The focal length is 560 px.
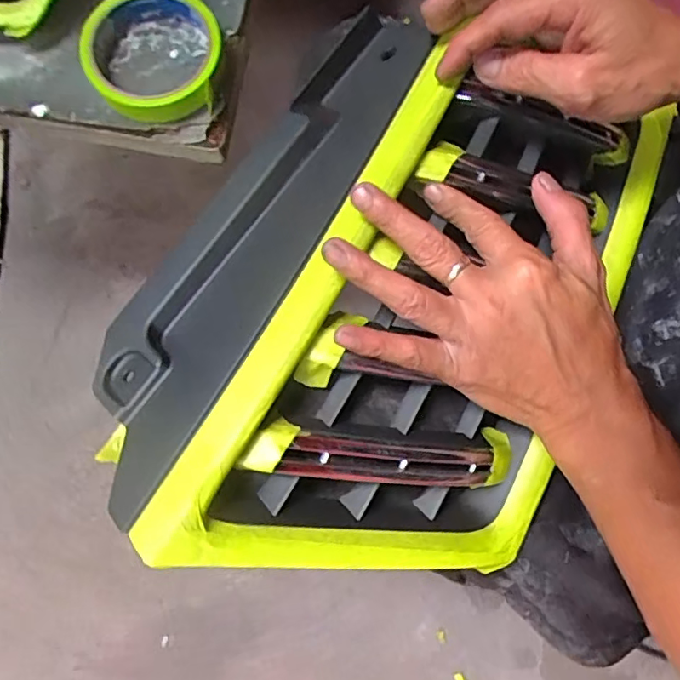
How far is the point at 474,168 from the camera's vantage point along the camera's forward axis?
12.75 inches

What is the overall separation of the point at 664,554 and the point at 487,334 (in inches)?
5.18

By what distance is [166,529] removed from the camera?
0.25 m

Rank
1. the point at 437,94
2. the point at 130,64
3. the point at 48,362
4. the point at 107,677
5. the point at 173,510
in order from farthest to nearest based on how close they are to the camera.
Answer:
1. the point at 48,362
2. the point at 107,677
3. the point at 130,64
4. the point at 437,94
5. the point at 173,510

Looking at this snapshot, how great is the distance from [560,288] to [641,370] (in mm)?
82

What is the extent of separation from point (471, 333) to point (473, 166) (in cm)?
11.1

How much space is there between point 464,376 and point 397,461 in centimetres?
5.8

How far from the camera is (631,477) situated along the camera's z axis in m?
0.27

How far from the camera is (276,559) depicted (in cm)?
26.6

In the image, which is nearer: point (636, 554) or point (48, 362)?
point (636, 554)

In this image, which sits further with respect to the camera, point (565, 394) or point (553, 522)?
point (553, 522)

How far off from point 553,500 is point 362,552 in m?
0.13

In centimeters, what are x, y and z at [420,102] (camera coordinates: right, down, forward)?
(4.7, -13.7, 32.3)

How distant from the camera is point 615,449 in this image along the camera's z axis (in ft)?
0.88

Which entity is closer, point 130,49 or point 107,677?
point 130,49

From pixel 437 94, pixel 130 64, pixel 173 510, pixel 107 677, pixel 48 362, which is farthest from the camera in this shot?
pixel 48 362

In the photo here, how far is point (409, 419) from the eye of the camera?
1.006ft

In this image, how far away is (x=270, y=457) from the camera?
10.71 inches

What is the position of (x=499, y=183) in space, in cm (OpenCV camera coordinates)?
(9.5, -9.3, 32.9)

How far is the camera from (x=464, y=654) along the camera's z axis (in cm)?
67.0

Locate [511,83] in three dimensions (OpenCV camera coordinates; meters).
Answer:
(0.096, -0.143, 0.310)

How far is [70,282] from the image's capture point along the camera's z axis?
750mm

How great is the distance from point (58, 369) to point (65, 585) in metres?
0.26
